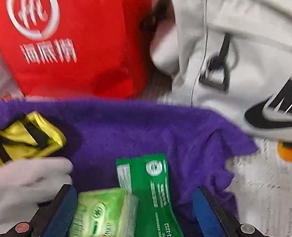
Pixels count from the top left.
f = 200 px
1. The glove at pixel <17, 188> and the dark green sachet at pixel <157, 207>: distance, in cm? Number only.
12.1
2. The white Nike bag at pixel <277, 61> and point <134, 168>: distance, in cm? Number only.
18.4
3. Point <9, 165> and point <41, 79>: distance, in cm? Number only.
16.9
4. Point <68, 161> and point <29, 205>: distance, in cm? Number only.
5.7
5. Point <127, 171> and point <247, 184>: distance, in cm? Number only.
13.3
6. the depth at the dark green sachet at pixel <157, 207>, in cm? Number only.
16.1
